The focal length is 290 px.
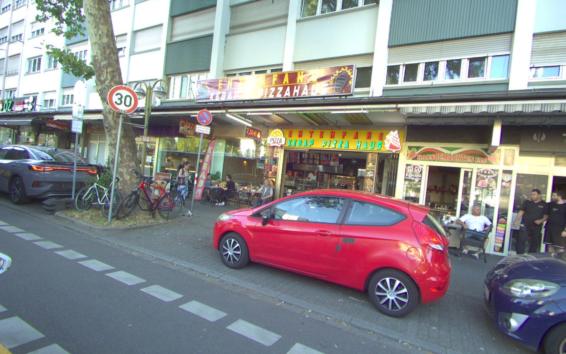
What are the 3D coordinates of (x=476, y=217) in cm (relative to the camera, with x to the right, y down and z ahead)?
(519, 84, 784)

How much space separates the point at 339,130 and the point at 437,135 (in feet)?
9.95

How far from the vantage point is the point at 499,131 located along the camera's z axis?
672cm

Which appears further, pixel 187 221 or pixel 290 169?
pixel 290 169

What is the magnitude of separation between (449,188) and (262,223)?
38.3ft

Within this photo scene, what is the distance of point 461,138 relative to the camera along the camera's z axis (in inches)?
325

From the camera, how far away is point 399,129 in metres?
9.14

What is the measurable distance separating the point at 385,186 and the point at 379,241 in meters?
9.65

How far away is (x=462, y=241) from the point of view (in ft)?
24.5

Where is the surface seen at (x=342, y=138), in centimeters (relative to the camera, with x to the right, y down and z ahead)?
(199, -154, 999)

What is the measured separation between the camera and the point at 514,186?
25.1 feet

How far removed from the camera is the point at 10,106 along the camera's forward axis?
1976cm

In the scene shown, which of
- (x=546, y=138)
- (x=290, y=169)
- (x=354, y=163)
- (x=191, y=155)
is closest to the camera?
(x=546, y=138)

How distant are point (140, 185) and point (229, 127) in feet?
20.2

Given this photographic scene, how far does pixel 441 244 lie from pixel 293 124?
804cm

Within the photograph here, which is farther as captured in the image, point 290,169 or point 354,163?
point 290,169

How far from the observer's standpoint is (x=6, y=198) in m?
8.69

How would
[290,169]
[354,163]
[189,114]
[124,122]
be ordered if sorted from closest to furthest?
[124,122], [189,114], [354,163], [290,169]

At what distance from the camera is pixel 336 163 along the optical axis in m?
13.6

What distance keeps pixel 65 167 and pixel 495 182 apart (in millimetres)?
11800

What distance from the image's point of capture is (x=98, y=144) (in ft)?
59.1

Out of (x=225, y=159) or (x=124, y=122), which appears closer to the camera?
(x=124, y=122)

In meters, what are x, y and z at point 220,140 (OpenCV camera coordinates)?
(-2.93, -1.94, 13.33)
